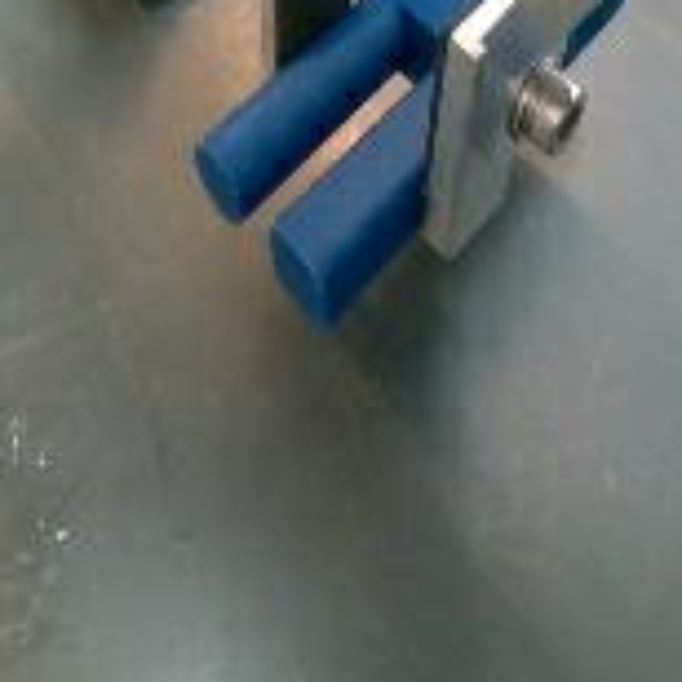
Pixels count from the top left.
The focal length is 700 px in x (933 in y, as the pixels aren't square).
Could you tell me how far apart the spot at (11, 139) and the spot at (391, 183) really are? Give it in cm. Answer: roughly 11.5cm
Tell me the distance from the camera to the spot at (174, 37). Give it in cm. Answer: roughly 20.2cm
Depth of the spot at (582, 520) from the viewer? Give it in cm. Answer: roughly 14.3cm
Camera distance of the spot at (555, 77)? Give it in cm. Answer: roughly 10.8cm
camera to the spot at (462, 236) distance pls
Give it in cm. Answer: roughly 13.0cm
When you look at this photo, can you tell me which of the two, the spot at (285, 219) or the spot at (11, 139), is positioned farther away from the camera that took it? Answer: the spot at (11, 139)
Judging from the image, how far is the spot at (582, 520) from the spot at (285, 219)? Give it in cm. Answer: roughly 7.6cm
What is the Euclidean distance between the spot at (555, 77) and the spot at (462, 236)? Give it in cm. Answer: roughly 3.0cm
